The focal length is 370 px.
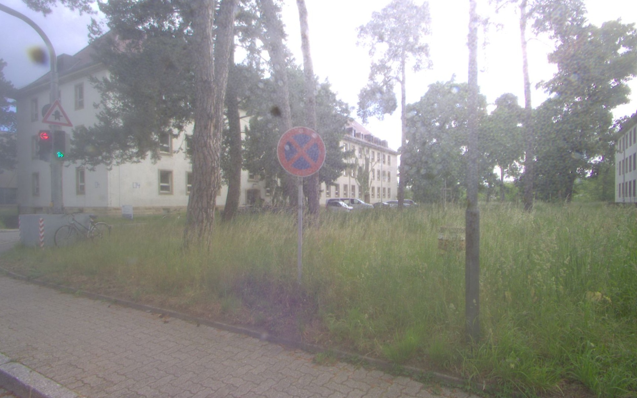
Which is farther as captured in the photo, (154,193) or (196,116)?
(154,193)

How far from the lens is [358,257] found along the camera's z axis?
472cm

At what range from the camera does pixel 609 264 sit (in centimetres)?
432

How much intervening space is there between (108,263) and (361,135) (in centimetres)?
6742

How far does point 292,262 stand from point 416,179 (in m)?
41.6

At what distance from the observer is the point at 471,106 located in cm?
304

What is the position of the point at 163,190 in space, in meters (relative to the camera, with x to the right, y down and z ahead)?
(-14.25, -0.77, 33.86)

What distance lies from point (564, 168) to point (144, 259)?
47897 mm

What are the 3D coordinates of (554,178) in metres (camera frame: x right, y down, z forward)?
(26.81, -2.23, 42.06)

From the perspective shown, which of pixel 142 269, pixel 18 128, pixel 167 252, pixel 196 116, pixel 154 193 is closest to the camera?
pixel 142 269

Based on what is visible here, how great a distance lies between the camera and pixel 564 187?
44566mm

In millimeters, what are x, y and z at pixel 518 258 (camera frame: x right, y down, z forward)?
(2177, 622, 4017)

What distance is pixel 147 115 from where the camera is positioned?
9.44 meters

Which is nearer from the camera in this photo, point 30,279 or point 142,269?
point 142,269

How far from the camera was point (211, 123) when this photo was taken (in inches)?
281

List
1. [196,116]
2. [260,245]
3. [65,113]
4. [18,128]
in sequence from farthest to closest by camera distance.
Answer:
[18,128] > [65,113] > [196,116] > [260,245]

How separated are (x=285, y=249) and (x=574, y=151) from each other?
157 ft

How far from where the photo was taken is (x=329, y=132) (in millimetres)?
28809

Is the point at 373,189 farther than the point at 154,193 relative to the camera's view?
Yes

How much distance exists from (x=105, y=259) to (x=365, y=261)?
475 cm

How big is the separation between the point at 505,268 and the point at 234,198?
50.6ft

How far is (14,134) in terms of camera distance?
38695mm

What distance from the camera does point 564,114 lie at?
142 feet
